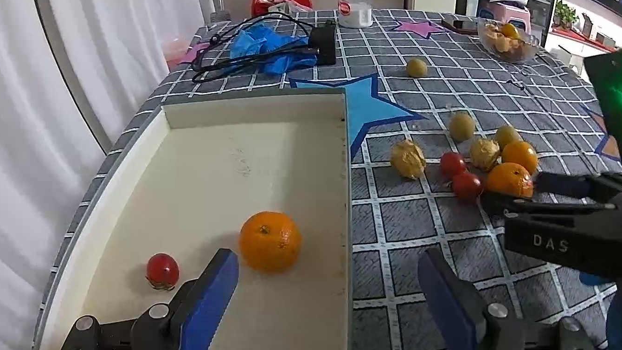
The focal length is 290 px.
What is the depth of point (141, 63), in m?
0.716
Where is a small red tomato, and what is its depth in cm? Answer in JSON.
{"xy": [163, 271], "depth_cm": 15.3}
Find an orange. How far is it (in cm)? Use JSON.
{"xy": [268, 237], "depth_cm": 15.7}
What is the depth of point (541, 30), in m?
1.627
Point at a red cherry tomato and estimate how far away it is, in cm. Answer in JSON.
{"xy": [467, 185], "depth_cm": 19.7}
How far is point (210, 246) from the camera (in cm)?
18.8
